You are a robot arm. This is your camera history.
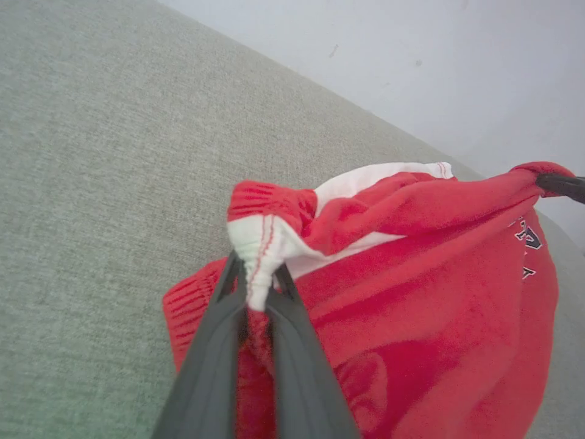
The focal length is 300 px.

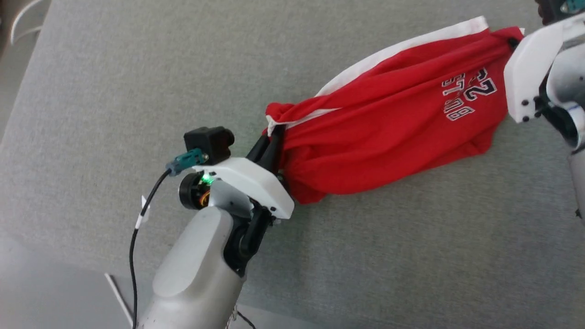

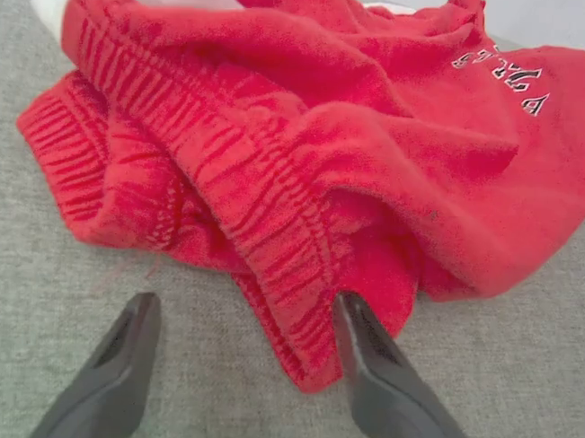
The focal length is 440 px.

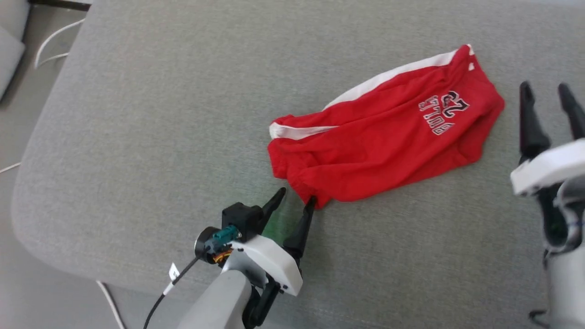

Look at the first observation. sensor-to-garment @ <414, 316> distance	6.3 in
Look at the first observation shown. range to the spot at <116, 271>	4.4 in
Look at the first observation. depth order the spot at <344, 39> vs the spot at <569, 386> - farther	the spot at <344, 39>
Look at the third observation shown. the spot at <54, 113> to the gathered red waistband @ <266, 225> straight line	2.7 in
